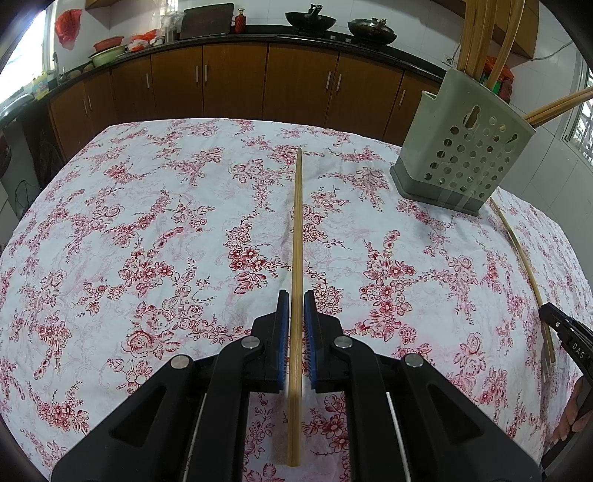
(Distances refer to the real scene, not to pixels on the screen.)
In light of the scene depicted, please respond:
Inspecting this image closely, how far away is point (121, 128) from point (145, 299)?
0.33m

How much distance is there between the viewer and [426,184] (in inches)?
8.05

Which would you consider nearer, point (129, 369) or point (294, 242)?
point (129, 369)

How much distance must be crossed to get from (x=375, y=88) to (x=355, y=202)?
48.88 inches

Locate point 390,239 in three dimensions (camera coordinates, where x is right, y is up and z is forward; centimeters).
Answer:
(7.8, 0.1, 17.6)

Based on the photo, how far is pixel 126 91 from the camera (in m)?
0.98

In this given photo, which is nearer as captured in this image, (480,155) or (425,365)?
(425,365)

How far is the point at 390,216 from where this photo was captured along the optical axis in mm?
194

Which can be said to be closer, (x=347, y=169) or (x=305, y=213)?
(x=305, y=213)

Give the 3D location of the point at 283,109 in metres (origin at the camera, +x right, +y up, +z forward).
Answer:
(-0.070, 0.772, 1.183)

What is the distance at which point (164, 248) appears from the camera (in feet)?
0.47

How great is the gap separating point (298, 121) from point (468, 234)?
1.27 meters

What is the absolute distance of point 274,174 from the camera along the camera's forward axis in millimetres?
210

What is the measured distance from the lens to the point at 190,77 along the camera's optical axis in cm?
99.7

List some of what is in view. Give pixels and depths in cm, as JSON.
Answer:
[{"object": "holder", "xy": [463, 148], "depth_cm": 16.3}, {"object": "chopstick", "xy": [297, 237], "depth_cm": 15.2}, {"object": "table", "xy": [111, 223], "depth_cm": 14.7}]

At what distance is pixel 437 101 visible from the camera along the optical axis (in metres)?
0.14

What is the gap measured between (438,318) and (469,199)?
6.54 inches

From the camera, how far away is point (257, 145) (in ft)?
0.79
